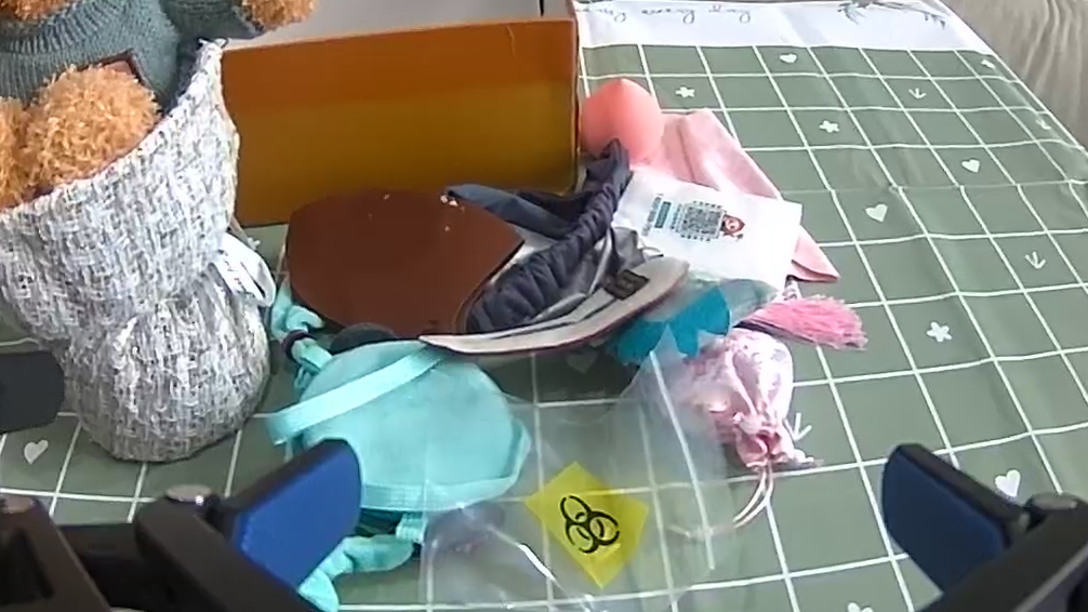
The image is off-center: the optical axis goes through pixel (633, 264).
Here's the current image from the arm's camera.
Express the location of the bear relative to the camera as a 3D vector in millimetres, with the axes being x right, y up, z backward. (-204, 79, -239)
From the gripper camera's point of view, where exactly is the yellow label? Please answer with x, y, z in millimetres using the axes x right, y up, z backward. (-11, -105, -313)
